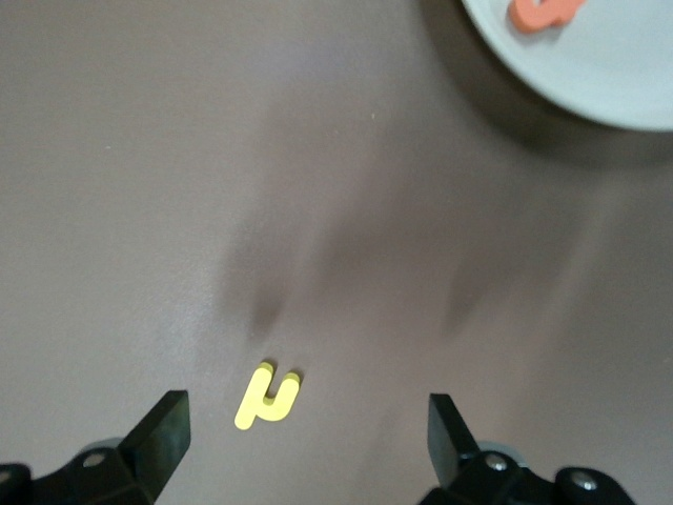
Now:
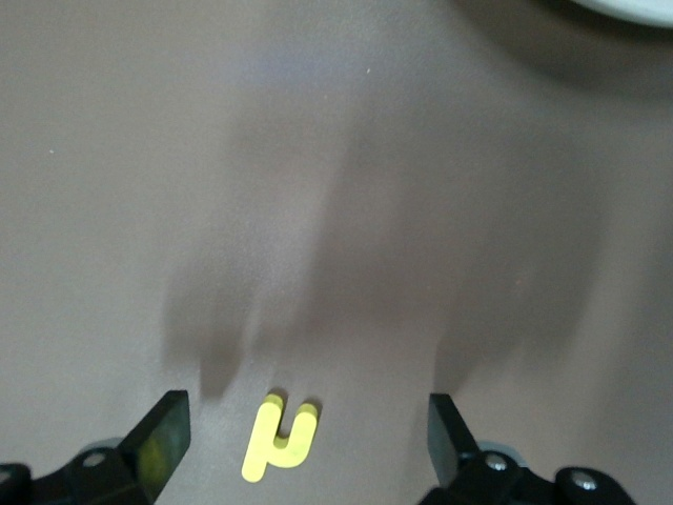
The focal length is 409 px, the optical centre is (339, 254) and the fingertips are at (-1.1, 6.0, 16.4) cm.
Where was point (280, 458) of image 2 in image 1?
[266, 412]
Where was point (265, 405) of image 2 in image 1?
[259, 370]
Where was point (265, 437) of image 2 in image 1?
[256, 395]
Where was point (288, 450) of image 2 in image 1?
[274, 407]
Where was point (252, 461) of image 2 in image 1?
[244, 413]
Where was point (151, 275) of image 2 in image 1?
[179, 257]
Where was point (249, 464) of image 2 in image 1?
[241, 415]
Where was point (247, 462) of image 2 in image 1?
[240, 413]
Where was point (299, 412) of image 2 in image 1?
[285, 379]
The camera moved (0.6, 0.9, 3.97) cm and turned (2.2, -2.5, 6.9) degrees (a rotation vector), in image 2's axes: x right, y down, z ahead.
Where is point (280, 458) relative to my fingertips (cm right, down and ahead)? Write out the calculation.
Same point in image 1: (266, 412)
Lens distortion: small
Without the rotation = (266, 412) rotated by (-2.2, 2.5, -6.9) degrees = (304, 436)
Parallax in x = 304 - 280 = 24 px
Pixels from centre = 304 - 339 = -35 px
Depth = (focal length * move right - pixels from centre * move ahead) / parallax = (409 * 0.6 - (-35) * 3.97) / 24 = (245.4 - (-138.95)) / 24 = 384.35 / 24 = 16.0 cm
Right of the camera = (x - centre x) * depth / focal length = (280 - 339) * 16.0 / 409 = -2.3 cm
Down from the camera = (y - centre y) * depth / focal length = (458 - 254) * 16.0 / 409 = 8.0 cm
Offset = (right, down, depth) - fingertips = (-2.3, 8.0, 16.0) - (-1.1, 6.0, 16.4) = (-1.2, 2.0, -0.4) cm
Would closing now pinch that exact spot? no
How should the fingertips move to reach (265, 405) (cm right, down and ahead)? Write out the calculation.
Same point in image 1: (259, 370)
Lens distortion: small
Without the rotation = (259, 370) rotated by (-2.2, 2.5, -6.9) degrees = (292, 394)
Parallax in x = 292 - 265 = 27 px
Pixels from centre = 292 - 339 = -47 px
Depth = (focal length * move right - pixels from centre * move ahead) / parallax = (409 * 0.6 - (-47) * 3.97) / 27 = (245.4 - (-186.59)) / 27 = 431.99 / 27 = 16.0 cm
Right of the camera = (x - centre x) * depth / focal length = (265 - 339) * 16.0 / 409 = -2.9 cm
Down from the camera = (y - centre y) * depth / focal length = (405 - 254) * 16.0 / 409 = 5.9 cm
Offset = (right, down, depth) - fingertips = (-2.9, 5.9, 16.0) - (-1.1, 6.0, 16.4) = (-1.8, -0.1, -0.4) cm
Would closing now pinch that exact spot? yes
